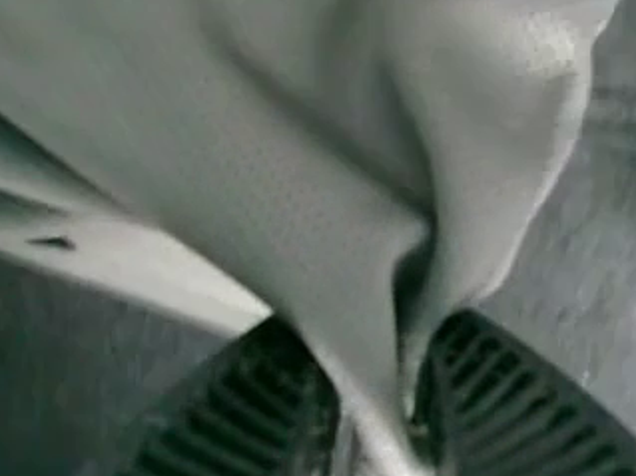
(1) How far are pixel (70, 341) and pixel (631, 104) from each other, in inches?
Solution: Roughly 5.9 in.
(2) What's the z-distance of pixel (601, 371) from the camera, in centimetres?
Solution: Roughly 22.7 cm.
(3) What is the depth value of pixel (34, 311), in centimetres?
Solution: Roughly 23.9 cm.
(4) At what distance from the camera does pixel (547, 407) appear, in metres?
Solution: Roughly 0.101 m.
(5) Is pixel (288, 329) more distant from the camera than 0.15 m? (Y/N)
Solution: N.
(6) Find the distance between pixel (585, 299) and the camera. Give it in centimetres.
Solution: Roughly 21.8 cm.
